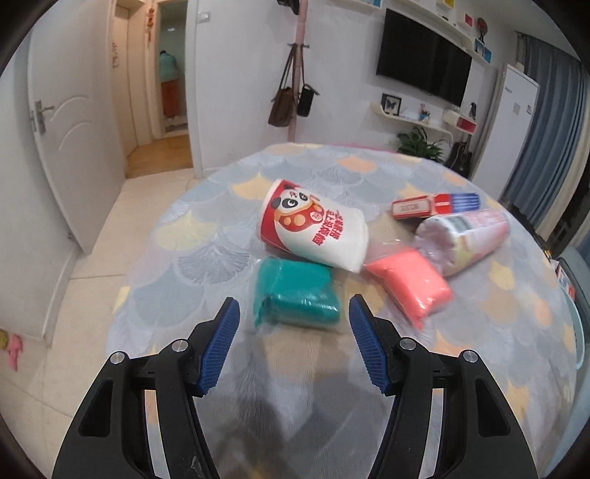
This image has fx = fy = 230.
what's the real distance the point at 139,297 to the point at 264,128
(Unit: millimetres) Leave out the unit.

1557

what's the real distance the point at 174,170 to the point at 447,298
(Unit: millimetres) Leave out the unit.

2001

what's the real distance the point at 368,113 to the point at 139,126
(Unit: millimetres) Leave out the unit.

2552

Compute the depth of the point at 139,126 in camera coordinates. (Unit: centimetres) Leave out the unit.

200.4

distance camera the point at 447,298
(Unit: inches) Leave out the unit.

5.2

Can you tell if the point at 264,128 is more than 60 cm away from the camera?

Yep

